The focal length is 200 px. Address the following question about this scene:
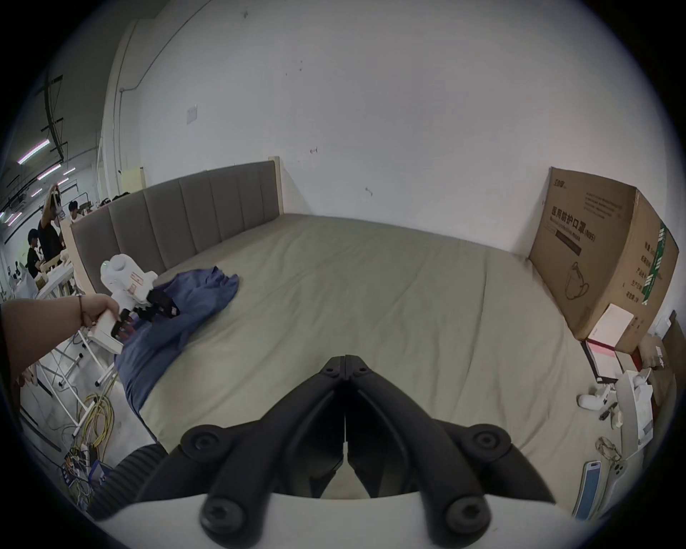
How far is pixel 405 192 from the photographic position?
3.067ft

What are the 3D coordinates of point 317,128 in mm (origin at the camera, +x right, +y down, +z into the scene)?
(-143, -806, 930)

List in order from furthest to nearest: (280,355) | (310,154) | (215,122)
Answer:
(215,122) > (310,154) > (280,355)

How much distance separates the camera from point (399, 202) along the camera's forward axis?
0.97 m

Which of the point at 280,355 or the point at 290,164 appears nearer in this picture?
the point at 280,355

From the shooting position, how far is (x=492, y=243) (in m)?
0.85

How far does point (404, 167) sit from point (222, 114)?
4.756 feet

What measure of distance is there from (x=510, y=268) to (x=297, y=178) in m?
1.23

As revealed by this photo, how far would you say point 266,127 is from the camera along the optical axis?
1020 mm

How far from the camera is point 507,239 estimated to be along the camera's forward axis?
0.80 metres

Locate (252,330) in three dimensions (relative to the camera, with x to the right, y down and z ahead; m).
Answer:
(-0.200, 0.124, 0.408)

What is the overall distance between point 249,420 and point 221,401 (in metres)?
0.07

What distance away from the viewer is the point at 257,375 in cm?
31.8

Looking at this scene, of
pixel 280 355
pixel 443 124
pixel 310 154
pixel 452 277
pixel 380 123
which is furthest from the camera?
pixel 310 154

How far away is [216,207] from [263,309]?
655 mm

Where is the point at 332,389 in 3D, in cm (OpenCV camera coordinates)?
(-0.5, 4.9, 7.8)

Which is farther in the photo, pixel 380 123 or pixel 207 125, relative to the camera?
pixel 207 125

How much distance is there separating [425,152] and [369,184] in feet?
1.10

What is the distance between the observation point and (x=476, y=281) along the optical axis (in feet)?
1.89

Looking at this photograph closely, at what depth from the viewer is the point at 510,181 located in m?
0.67

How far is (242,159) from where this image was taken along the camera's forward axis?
3.982 ft

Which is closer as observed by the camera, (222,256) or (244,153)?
(222,256)

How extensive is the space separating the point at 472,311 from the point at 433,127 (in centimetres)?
82.2
